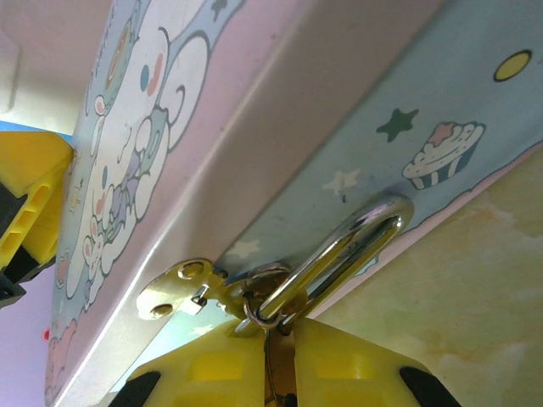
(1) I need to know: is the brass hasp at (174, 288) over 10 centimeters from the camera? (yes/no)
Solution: no
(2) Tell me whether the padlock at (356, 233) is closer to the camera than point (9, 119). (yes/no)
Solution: yes
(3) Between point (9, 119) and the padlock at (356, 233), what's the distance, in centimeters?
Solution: 31.7 centimeters
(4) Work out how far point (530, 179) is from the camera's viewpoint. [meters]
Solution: 0.078 meters
